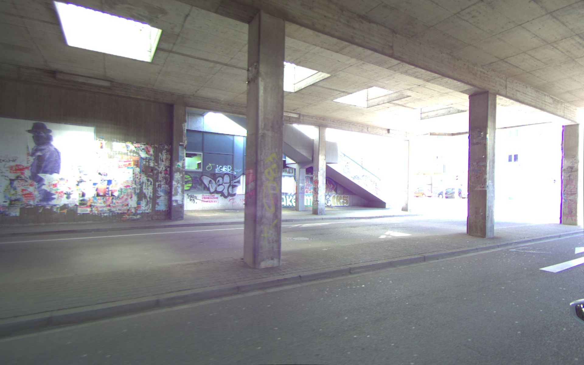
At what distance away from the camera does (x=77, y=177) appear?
10410mm

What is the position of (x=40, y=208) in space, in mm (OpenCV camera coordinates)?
(-8406, 748, 9909)

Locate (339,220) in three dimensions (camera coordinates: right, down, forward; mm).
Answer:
(1920, 1480, 12736)

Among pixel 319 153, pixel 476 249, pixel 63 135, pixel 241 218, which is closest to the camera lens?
pixel 241 218

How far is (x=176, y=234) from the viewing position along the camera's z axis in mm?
8825

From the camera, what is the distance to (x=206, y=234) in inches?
345

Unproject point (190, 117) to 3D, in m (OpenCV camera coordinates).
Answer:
(-5.42, -3.35, 15.64)

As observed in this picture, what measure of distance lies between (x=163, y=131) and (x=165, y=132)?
7 centimetres

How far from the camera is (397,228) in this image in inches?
414

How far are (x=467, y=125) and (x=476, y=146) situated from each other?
0.68m

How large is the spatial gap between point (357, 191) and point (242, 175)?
55.7 ft

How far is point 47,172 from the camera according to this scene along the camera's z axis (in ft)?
32.8

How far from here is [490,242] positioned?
770cm

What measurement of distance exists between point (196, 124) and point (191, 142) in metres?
0.93

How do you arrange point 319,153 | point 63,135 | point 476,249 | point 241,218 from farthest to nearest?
point 319,153 > point 63,135 > point 476,249 > point 241,218

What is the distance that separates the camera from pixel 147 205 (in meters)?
11.6

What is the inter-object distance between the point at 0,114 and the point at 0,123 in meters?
0.29

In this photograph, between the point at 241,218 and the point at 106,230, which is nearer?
the point at 241,218

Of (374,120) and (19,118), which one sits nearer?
(19,118)

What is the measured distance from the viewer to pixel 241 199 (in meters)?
5.16

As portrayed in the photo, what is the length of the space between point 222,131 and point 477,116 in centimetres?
1219

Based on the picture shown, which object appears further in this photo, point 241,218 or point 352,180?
point 352,180

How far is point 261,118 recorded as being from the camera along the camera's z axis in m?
4.89
